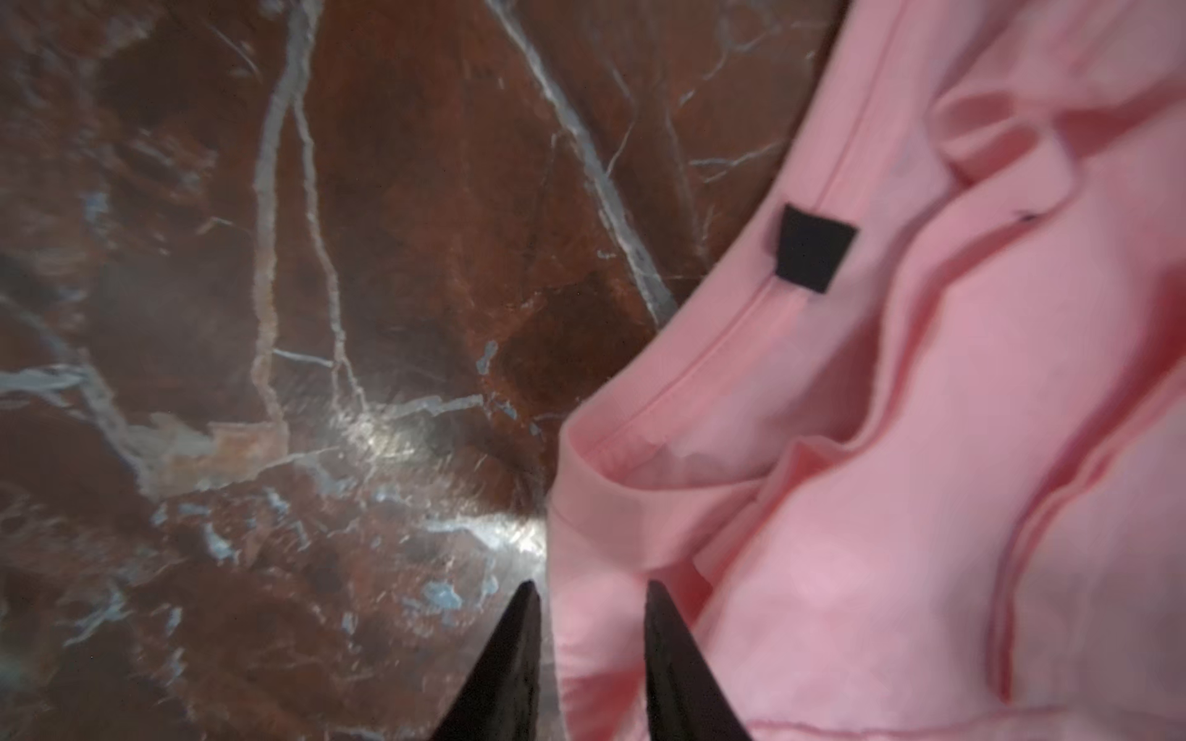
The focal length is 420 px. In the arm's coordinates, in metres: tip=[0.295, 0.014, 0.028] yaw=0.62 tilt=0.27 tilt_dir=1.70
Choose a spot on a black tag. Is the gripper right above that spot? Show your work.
Black tag: at (813, 238)
Going straight down, the gripper lands at: (580, 570)
Error right in the picture ≈ 0.056 m
Error up in the picture ≈ 0.077 m
Picture right, in the arm's axes = (cos(yaw), sin(yaw)) = (cos(0.62), sin(0.62)) = (0.814, 0.581)
Picture up, in the arm's axes = (-sin(yaw), cos(yaw)) = (-0.581, 0.814)
Move = error right · picture right + error up · picture up = 0.056 · (0.814, 0.581) + 0.077 · (-0.581, 0.814) = (0.001, 0.095) m
Goal = tip + move = (0.295, 0.014) + (0.001, 0.095) = (0.296, 0.109) m
Length of the move = √(0.001² + 0.095²) = 0.095 m
Lined up (within 0.02 m)? 0.095 ≥ 0.02, so no
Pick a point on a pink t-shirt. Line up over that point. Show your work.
Pink t-shirt: at (883, 464)
Going straight down, the gripper lands at: (580, 570)
Error right in the picture ≈ 0.074 m
Error up in the picture ≈ 0.026 m
Picture right, in the arm's axes = (cos(yaw), sin(yaw)) = (cos(0.62), sin(0.62)) = (0.814, 0.581)
Picture up, in the arm's axes = (-sin(yaw), cos(yaw)) = (-0.581, 0.814)
Move = error right · picture right + error up · picture up = 0.074 · (0.814, 0.581) + 0.026 · (-0.581, 0.814) = (0.045, 0.064) m
Goal = tip + move = (0.295, 0.014) + (0.045, 0.064) = (0.340, 0.078) m
Length of the move = √(0.045² + 0.064²) = 0.078 m
Lined up before the move (within 0.02 m)? 0.078 ≥ 0.02, so no
